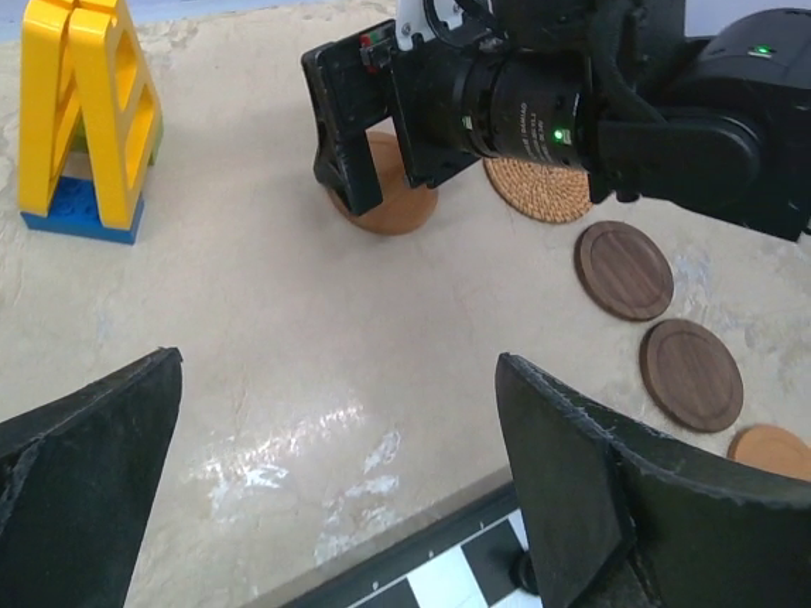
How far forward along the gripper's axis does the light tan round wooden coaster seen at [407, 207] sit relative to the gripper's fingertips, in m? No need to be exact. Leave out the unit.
0.23

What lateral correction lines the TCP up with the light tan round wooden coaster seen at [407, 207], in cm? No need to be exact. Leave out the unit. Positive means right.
+4

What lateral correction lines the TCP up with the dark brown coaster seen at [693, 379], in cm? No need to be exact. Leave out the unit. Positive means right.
+26

